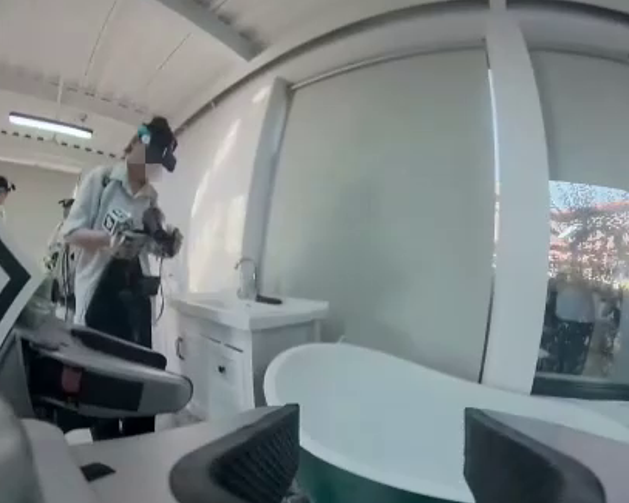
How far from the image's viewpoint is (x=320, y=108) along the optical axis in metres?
1.666

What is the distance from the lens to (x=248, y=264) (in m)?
1.479

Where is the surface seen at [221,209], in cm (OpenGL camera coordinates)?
(-73.3, 34.1, -189.4)

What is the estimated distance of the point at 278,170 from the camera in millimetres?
1794

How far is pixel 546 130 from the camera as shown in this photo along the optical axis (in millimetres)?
776

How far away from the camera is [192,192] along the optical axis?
7.525 feet

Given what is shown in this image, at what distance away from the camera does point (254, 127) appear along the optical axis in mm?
1819

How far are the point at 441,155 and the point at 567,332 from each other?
3.844 feet

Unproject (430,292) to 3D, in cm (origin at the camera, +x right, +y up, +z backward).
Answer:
(56.1, -19.2, -102.8)

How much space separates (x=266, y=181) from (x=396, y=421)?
1727 millimetres

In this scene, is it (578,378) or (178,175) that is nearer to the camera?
(578,378)

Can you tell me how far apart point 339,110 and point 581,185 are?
60.54 inches

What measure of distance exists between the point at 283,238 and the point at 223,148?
1.087m

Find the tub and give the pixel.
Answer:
[416,468]

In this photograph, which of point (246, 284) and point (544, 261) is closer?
point (544, 261)

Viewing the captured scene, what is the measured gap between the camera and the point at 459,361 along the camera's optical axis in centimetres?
88.0

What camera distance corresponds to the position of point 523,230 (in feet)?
2.362

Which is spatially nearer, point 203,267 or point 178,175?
point 203,267
